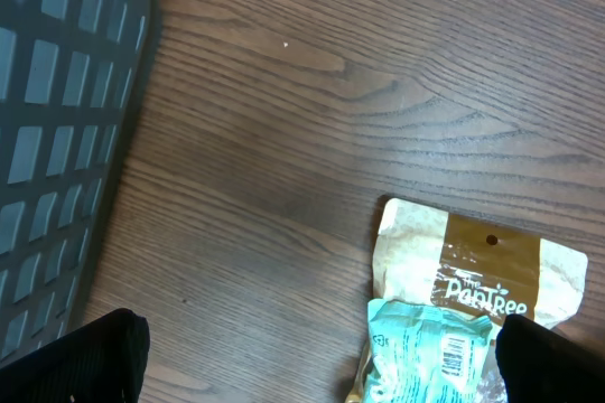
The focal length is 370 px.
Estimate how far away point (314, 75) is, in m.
0.259
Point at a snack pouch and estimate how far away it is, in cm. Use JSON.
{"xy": [429, 345], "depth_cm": 23.5}
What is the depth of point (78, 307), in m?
0.292
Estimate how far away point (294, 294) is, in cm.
28.8
